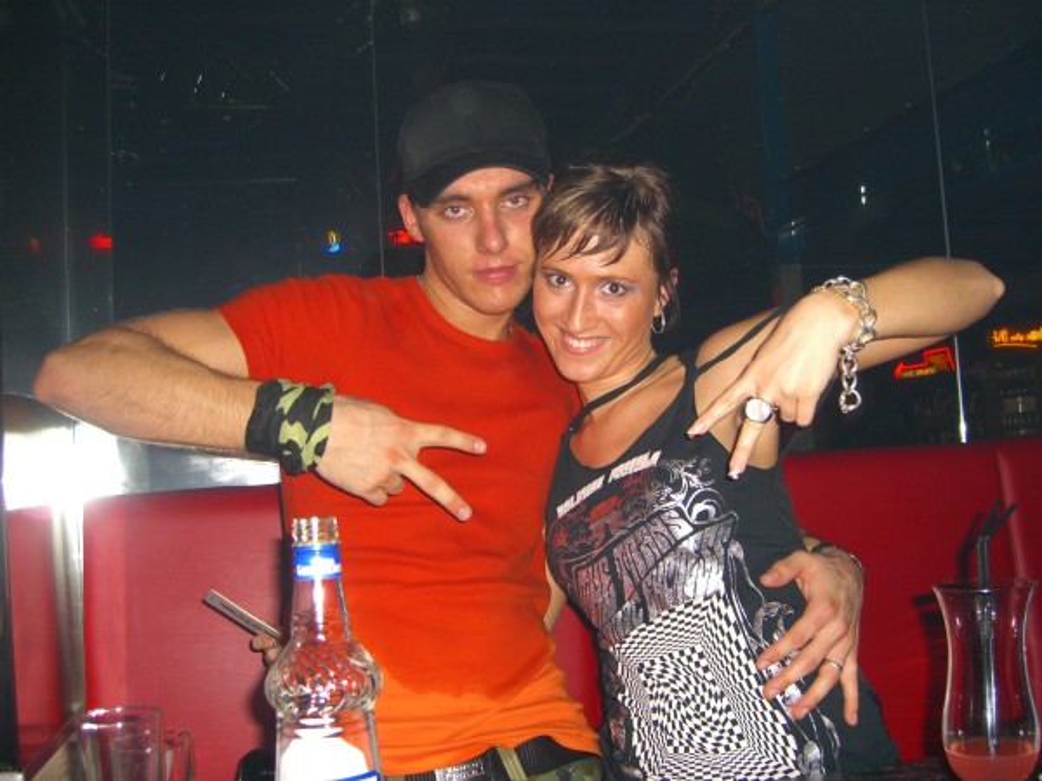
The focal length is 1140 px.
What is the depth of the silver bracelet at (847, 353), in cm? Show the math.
Edge pixels: (830, 278), (857, 410)
Physical size ≈ 12.6 cm
Apparent size = √((857 − 830)² + (410 − 278)²) = 135 px
Distance = focal length × physical size ÷ apparent size = 1140 × 12.6 ÷ 135 = 106.4 cm
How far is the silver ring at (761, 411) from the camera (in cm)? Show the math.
Edge pixels: (742, 410), (774, 410)
Physical size ≈ 2.8 cm
Apparent size = 774 − 742 = 32 px
Distance = focal length × physical size ÷ apparent size = 1140 × 2.8 ÷ 32 = 99.8 cm
